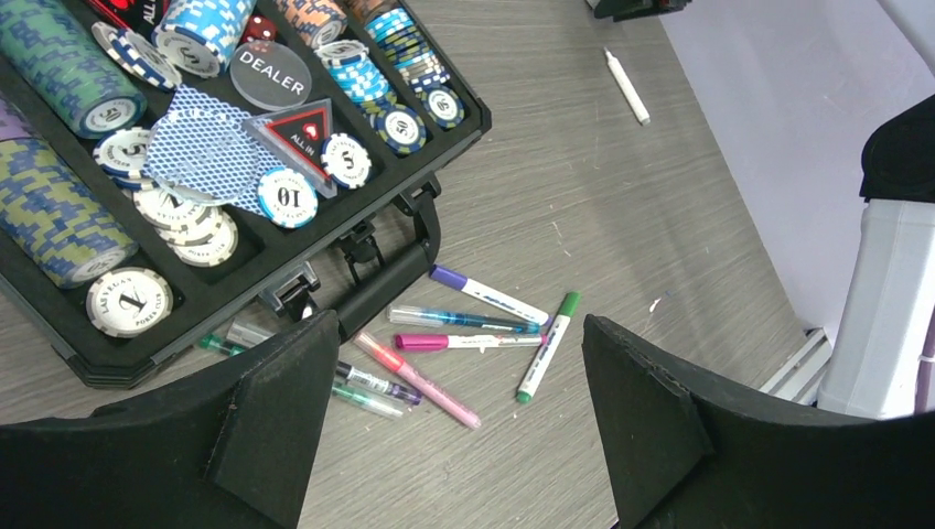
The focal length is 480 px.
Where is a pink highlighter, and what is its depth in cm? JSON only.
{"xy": [384, 355], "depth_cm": 34.6}
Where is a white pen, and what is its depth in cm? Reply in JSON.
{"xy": [614, 66], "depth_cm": 60.8}
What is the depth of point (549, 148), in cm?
50.9
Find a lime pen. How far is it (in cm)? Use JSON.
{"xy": [569, 305], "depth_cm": 45.3}
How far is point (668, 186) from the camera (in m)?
0.603
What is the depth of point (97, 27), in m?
0.255
